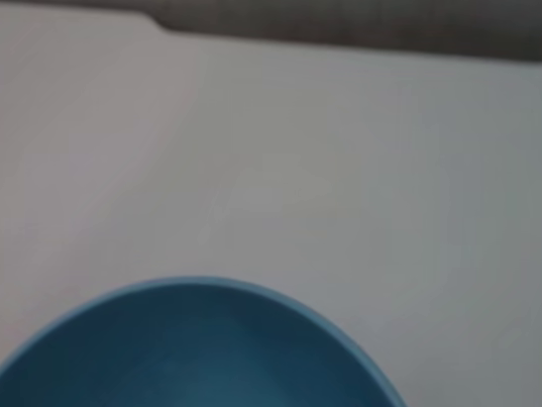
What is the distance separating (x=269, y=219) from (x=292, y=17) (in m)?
0.21

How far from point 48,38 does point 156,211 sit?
294 millimetres

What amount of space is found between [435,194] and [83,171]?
0.26 metres

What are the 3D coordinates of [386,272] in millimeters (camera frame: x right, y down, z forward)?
(65, 39, 348)

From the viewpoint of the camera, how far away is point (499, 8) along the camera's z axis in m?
0.45

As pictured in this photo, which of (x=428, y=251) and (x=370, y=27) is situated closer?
(x=428, y=251)

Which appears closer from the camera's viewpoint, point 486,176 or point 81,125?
point 486,176

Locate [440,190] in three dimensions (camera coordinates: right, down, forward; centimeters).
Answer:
(10.6, -0.8, 38.5)

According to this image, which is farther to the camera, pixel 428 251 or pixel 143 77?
pixel 143 77

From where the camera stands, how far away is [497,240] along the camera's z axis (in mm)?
351

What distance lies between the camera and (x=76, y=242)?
40.8 centimetres

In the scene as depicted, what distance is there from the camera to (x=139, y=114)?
1.636 ft

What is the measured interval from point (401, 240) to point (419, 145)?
0.280 feet

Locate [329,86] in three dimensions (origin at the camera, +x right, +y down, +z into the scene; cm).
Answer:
(4.6, -9.2, 47.9)

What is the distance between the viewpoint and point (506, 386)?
0.29m

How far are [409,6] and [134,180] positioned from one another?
0.813 ft

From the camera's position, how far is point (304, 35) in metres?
0.53

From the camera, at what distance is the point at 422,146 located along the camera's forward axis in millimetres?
415

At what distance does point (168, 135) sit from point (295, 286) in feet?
0.60

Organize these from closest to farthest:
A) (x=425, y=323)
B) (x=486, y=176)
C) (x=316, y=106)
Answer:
(x=425, y=323) → (x=486, y=176) → (x=316, y=106)

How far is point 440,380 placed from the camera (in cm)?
29.8

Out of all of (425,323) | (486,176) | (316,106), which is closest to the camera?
(425,323)

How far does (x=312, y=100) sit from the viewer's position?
47.1 centimetres
